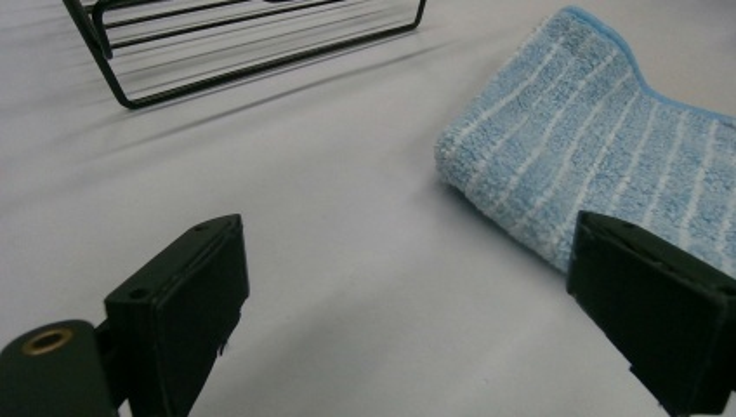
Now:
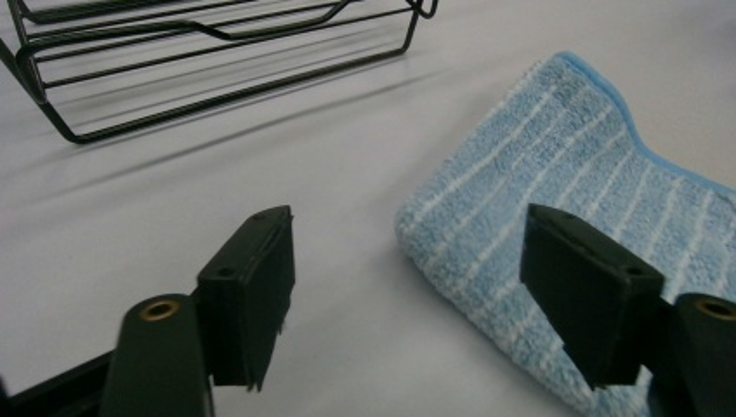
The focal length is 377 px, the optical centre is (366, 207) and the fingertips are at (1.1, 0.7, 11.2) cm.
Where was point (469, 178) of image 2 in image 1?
[498, 110]
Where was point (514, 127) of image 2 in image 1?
[530, 73]
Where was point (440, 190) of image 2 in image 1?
[473, 119]
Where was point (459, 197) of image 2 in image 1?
[491, 124]
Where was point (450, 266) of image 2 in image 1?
[491, 181]
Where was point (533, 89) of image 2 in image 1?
[544, 40]
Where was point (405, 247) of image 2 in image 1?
[447, 171]
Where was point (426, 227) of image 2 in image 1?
[466, 148]
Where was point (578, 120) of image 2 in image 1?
[588, 65]
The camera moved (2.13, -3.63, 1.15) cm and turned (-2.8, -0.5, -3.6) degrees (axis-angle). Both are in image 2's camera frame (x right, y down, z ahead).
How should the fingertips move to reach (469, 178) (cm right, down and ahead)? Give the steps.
In image 1: (498, 110)
Lens distortion: small
With the camera's turn undone = (498, 110) rotated by (2.8, 0.5, 3.6) degrees = (510, 99)
Disparity in y = 99 - 178 = -79 px
Pixels from centre = 99 - 207 = -108 px
Depth = (focal length * move down - pixels from centre * move ahead) / disparity = (377 * (-3.63) - (-108) * 1.15) / (-79) = (-1368.51 - (-124.2)) / (-79) = -1244.31 / (-79) = 15.8 cm
Right of the camera = (x - centre x) * depth / focal length = (469 - 366) * 15.8 / 377 = 4.3 cm
Down from the camera = (y - centre y) * depth / focal length = (178 - 207) * 15.8 / 377 = -1.2 cm
Offset = (right, down, depth) - fingertips = (4.3, -1.2, 15.8) - (1.1, 0.7, 11.2) = (3.2, -1.9, 4.6) cm
Between the fingers? no
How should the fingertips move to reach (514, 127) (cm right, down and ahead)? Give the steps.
In image 1: (530, 73)
Lens distortion: small
With the camera's turn undone = (530, 73) rotated by (2.8, 0.5, 3.6) degrees = (546, 62)
Disparity in y = 62 - 127 = -65 px
Pixels from centre = 62 - 207 = -145 px
Depth = (focal length * move down - pixels from centre * move ahead) / disparity = (377 * (-3.63) - (-145) * 1.15) / (-65) = (-1368.51 - (-166.75)) / (-65) = -1201.76 / (-65) = 18.5 cm
Right of the camera = (x - centre x) * depth / focal length = (514 - 366) * 18.5 / 377 = 7.3 cm
Down from the camera = (y - centre y) * depth / focal length = (127 - 207) * 18.5 / 377 = -3.9 cm
Offset = (right, down, depth) - fingertips = (7.3, -3.9, 18.5) - (1.1, 0.7, 11.2) = (6.2, -4.6, 7.3) cm
Between the fingers? no
